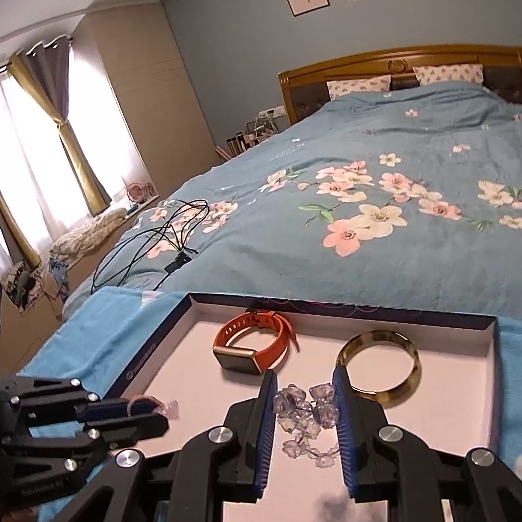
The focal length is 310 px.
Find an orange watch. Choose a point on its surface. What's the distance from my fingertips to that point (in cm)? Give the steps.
Where the fingertips would meet: at (305, 387), depth ≈ 12.9 cm
Orange watch: at (236, 359), depth ≈ 24.0 cm
Forward = object depth - fingertip depth = 24.0 - 12.9 = 11.1 cm
Right of the fingertips ≈ -5.5 cm
Down from the fingertips ≈ 0.9 cm
Straight-line distance = √(forward² + right² + down²) = √(11.1² + (-5.5)² + 0.9²) = 12.4 cm
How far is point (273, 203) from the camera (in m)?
0.613
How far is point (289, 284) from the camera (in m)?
0.463
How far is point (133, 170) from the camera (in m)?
2.150
